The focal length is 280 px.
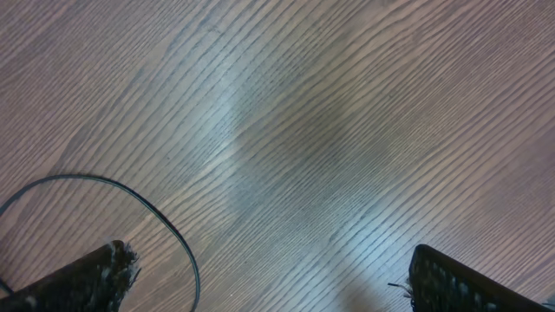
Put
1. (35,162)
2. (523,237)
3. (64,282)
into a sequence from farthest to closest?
(523,237), (35,162), (64,282)

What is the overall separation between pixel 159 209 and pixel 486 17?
0.418m

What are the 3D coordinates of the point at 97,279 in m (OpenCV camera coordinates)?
(-0.047, 0.033, 0.074)

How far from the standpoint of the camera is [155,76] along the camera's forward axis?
301 mm

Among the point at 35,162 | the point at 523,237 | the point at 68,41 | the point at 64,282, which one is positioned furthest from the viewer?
the point at 523,237

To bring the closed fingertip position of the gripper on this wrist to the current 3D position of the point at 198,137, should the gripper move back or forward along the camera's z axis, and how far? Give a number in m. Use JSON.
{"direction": "forward", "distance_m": 0.218}

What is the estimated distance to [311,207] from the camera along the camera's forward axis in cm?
33.1

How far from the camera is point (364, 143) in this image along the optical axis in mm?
319

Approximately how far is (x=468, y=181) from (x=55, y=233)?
0.494 m

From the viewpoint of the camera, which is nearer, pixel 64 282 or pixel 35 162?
pixel 64 282

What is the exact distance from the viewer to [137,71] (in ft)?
0.982

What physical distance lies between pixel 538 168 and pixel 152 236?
46.6 cm

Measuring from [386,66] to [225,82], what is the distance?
176 millimetres

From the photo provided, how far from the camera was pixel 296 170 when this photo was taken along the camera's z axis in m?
0.323

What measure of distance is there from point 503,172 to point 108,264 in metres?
0.406

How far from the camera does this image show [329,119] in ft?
1.028

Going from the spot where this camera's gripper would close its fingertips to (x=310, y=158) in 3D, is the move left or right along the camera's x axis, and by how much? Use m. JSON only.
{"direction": "right", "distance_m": 0.040}

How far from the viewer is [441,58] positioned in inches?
12.00

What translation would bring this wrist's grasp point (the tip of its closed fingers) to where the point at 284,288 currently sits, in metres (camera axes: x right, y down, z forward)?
(0.013, 0.131, 0.255)

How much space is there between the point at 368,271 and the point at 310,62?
0.857 ft

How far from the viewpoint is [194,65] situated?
11.80 inches

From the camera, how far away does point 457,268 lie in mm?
74

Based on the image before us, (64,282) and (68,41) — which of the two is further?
(68,41)

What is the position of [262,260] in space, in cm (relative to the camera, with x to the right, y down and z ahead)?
(-1.5, 12.8, 34.2)

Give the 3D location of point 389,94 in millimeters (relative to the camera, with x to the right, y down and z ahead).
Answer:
(127, -66, 310)

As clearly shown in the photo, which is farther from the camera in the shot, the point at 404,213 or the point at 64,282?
the point at 404,213

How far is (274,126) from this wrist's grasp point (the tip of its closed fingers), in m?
0.228
